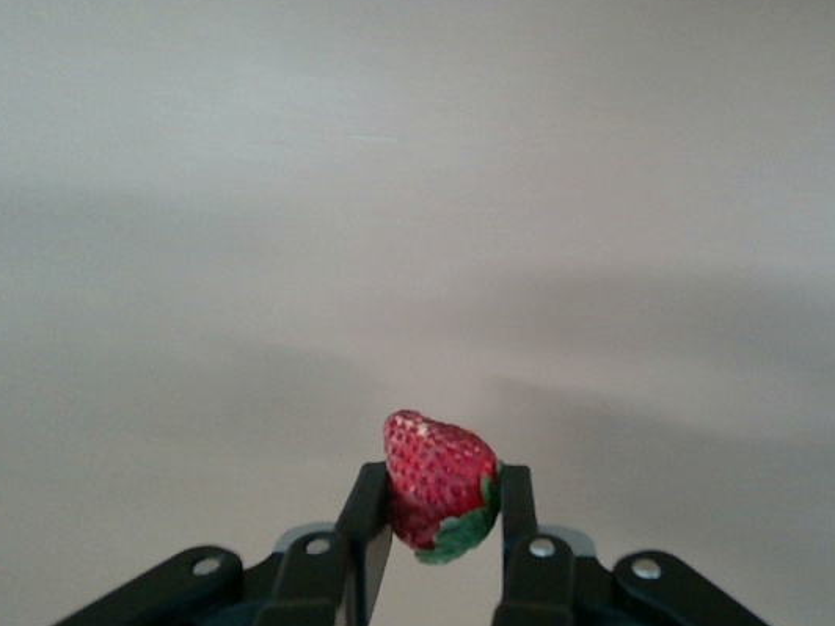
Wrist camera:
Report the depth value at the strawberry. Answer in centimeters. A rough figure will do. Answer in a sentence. From where the picture was taken, the strawberry is about 15 centimetres away.
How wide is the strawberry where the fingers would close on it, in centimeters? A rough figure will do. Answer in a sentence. The breadth of the strawberry is about 3 centimetres.
